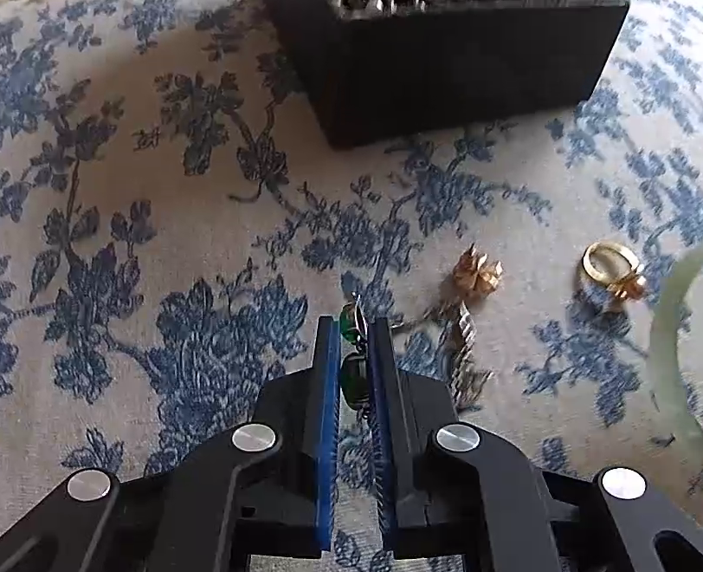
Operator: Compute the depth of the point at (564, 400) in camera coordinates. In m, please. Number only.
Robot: 0.148
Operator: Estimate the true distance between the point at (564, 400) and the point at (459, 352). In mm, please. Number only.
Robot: 35
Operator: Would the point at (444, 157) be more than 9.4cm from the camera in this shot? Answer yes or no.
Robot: Yes
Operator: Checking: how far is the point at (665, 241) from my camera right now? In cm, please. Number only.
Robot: 18.2
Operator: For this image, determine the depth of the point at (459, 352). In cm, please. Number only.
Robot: 15.5
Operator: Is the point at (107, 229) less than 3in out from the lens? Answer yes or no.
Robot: No
